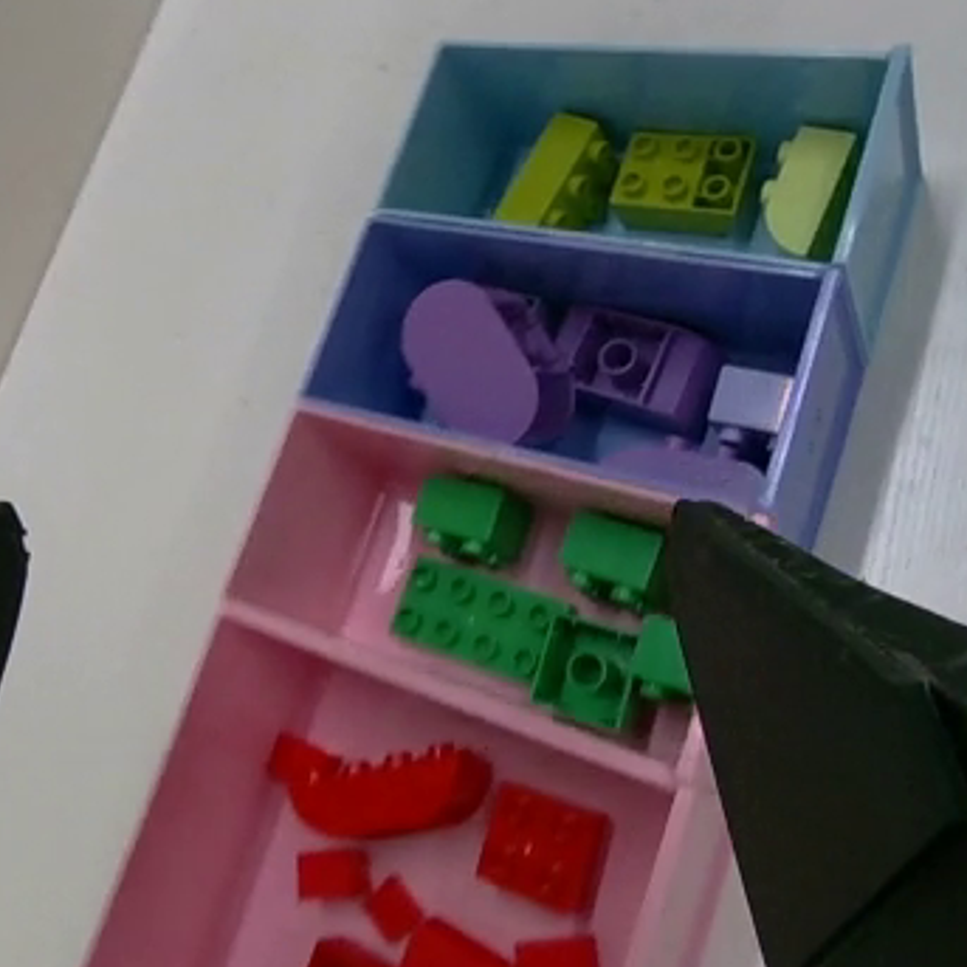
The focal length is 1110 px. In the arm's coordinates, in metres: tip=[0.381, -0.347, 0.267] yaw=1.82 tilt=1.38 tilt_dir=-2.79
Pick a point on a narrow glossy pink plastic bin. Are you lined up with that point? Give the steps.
Narrow glossy pink plastic bin: pixel (207, 940)
Where the gripper would land if it went straight down: (739, 762)
Offset right in the image ≈ -0.192 m
Offset up in the image ≈ -0.048 m
Image right, in the arm's axes = (cos(yaw), sin(yaw)) = (cos(1.82), sin(1.82)) = (-0.247, 0.969)
Image up, in the arm's axes = (-sin(yaw), cos(yaw)) = (-0.969, -0.247)
Move = offset right · image right + offset up · image up = -0.192 · (-0.247, 0.969) + (-0.048) · (-0.969, -0.247) = (0.094, -0.174) m
New position = tip + move = (0.381, -0.347) + (0.094, -0.174) = (0.475, -0.521) m
Length of the move = √(0.094² + (-0.174)²) = 0.198 m
Lined up (within 0.02 m)? 0.198 ≥ 0.02, so no
